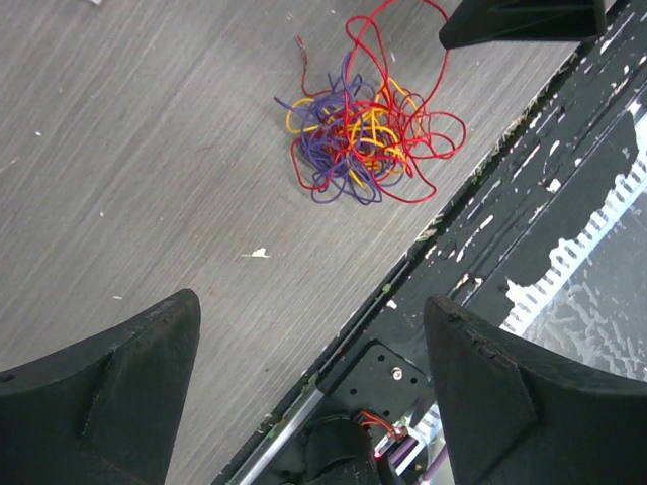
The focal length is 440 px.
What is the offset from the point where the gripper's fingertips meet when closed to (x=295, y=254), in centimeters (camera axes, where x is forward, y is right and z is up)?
(22.1, -1.9, 0.9)

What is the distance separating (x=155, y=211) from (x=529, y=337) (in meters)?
0.355

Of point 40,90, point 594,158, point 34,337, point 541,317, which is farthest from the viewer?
point 541,317

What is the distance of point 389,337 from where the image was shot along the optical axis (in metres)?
0.398

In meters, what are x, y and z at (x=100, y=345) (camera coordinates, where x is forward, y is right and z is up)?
(0.093, -0.048, -0.022)

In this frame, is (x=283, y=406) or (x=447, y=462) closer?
(x=283, y=406)

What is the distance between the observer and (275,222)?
0.362m

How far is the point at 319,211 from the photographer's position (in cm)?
36.5

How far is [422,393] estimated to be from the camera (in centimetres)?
40.8

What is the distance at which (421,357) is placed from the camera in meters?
0.405

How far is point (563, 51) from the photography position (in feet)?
1.204

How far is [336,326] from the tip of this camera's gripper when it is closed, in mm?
247

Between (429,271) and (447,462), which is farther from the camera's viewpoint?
(447,462)

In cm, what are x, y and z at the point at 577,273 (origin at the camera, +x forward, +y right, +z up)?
(40.8, 23.7, -2.9)

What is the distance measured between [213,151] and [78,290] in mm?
158

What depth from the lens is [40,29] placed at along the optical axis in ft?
1.013

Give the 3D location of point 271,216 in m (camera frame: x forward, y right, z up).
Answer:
(0.360, -0.043, 0.021)

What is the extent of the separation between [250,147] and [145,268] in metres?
0.131

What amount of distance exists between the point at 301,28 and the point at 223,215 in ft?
0.516

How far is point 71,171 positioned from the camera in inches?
13.02

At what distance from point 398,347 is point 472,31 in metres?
0.267

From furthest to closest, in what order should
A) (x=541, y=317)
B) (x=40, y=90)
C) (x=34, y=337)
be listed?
1. (x=541, y=317)
2. (x=34, y=337)
3. (x=40, y=90)

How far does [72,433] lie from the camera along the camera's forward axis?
70mm

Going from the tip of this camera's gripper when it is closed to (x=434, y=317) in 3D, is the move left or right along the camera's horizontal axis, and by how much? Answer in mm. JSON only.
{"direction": "right", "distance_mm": 39}

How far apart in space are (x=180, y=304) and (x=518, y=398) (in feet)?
0.297

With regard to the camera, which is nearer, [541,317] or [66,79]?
[66,79]

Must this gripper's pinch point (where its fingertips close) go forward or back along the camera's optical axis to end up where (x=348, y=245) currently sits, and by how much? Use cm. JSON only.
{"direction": "forward", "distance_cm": 22.6}
